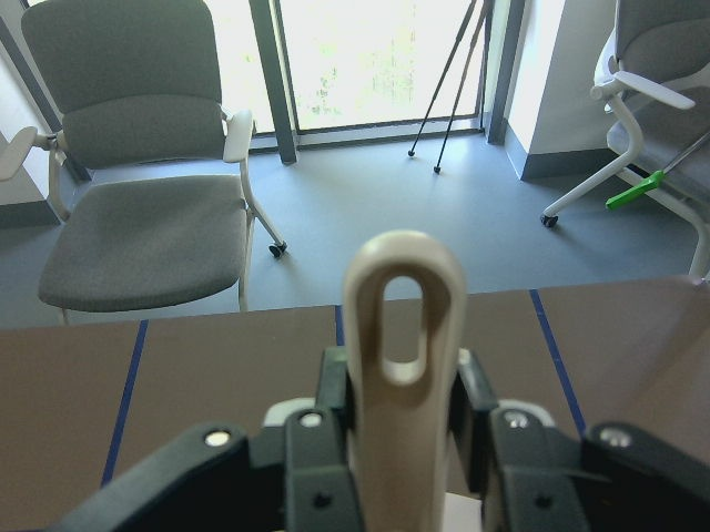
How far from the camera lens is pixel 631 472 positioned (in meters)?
0.094

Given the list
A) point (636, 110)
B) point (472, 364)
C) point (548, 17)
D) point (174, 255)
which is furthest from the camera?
point (548, 17)

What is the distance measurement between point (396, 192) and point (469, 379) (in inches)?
72.90

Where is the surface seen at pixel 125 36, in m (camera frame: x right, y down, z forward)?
(-0.484, -0.473, 1.058)

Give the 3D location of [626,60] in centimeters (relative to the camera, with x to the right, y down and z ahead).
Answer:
(67.3, -51.6, 129.2)

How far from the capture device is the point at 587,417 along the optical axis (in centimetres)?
51.6

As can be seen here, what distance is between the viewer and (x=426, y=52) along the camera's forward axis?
202.9 centimetres

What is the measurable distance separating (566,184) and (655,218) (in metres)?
0.322

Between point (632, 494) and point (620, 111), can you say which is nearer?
point (632, 494)

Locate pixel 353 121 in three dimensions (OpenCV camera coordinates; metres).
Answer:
(-0.029, -0.628, 2.248)

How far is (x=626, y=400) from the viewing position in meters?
0.526

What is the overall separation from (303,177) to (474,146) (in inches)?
28.53

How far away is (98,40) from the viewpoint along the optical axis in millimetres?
1057

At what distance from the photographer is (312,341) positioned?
60.0 centimetres

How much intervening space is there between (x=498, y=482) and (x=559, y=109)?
6.090 ft

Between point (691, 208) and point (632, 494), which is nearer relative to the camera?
point (632, 494)

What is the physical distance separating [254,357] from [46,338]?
26.9 cm

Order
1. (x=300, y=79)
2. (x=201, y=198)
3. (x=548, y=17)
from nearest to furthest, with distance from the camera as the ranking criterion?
1. (x=201, y=198)
2. (x=548, y=17)
3. (x=300, y=79)

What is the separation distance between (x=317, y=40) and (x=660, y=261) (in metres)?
1.439

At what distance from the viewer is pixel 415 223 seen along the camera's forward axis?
5.926 feet

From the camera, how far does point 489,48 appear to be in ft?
6.489

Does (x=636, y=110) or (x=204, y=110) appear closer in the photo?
(x=204, y=110)

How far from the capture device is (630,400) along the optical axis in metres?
0.526
